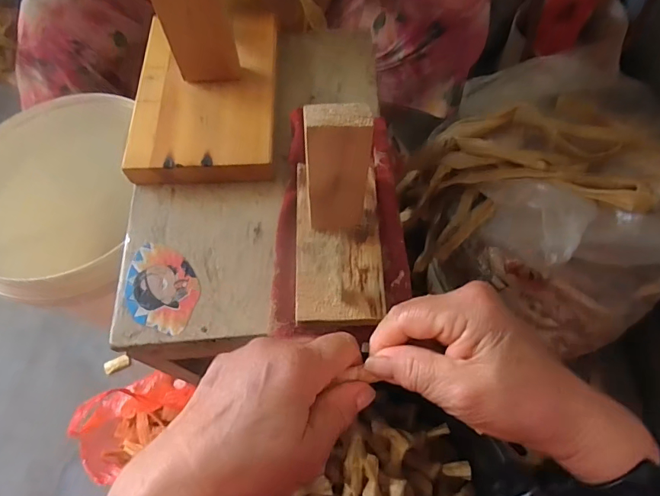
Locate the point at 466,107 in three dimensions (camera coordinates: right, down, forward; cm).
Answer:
(23.0, -23.7, 71.5)

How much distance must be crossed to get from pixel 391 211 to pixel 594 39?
643 mm

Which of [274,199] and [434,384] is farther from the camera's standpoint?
[274,199]

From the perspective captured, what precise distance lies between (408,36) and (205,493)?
53.2 centimetres

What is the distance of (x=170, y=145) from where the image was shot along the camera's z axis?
0.386m

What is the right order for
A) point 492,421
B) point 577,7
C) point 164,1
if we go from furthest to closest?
point 577,7 → point 164,1 → point 492,421

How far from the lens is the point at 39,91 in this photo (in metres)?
0.596

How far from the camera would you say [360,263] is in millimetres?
340

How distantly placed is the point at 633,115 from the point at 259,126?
0.592 m

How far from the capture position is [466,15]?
504 millimetres

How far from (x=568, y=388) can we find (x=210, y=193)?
12.53 inches

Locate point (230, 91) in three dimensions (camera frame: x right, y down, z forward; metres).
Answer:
(-0.097, -0.152, 0.412)

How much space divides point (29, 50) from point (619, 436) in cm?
72.5

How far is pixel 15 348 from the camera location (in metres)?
0.742

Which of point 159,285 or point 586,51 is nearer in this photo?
point 159,285

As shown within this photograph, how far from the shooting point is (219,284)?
1.169ft

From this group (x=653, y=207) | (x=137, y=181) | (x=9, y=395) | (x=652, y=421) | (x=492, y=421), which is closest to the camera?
(x=492, y=421)

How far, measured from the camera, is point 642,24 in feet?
2.157

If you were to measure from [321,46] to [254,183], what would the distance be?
0.604 ft

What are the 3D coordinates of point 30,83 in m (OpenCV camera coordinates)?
(-0.417, -0.228, 0.589)

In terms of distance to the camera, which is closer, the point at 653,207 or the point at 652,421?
the point at 653,207

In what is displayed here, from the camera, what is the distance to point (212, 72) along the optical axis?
1.314 feet

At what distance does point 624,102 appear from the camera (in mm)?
651
